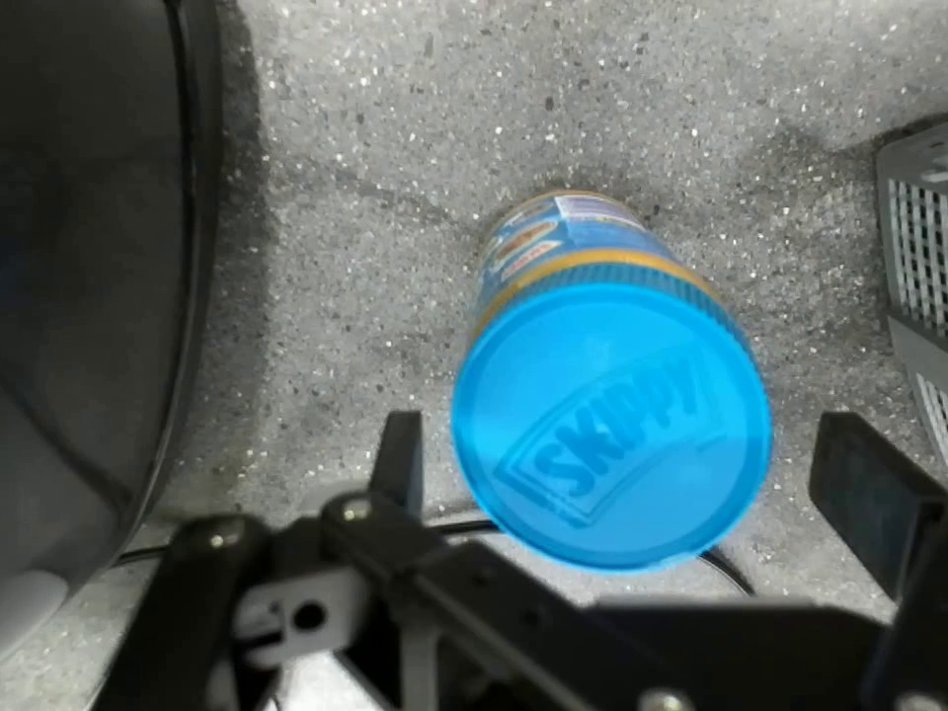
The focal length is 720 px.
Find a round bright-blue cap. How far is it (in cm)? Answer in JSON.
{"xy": [612, 426], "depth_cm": 16.1}
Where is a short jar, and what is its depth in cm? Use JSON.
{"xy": [548, 232], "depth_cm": 20.7}
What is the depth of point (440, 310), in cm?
29.0
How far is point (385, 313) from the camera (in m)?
0.290
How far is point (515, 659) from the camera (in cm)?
7.8
